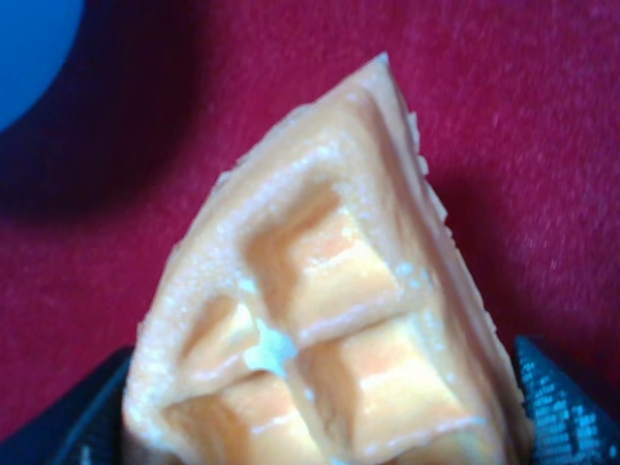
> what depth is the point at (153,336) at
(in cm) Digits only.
9.0
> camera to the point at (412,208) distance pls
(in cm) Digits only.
8.7
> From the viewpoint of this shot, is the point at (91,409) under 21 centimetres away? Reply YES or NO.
YES
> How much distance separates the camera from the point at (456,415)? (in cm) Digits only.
9.0
